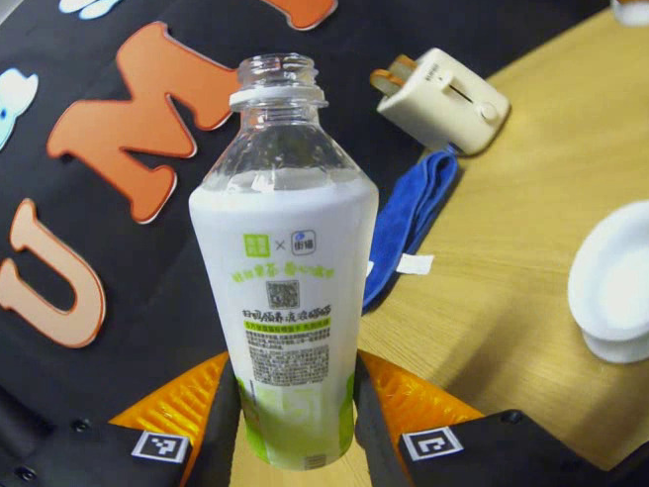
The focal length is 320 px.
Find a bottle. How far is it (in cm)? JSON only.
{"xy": [284, 199], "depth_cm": 7.9}
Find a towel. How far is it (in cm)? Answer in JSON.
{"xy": [407, 214], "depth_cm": 46.4}
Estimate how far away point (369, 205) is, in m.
0.088
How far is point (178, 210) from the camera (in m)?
0.528
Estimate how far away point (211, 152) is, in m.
0.539
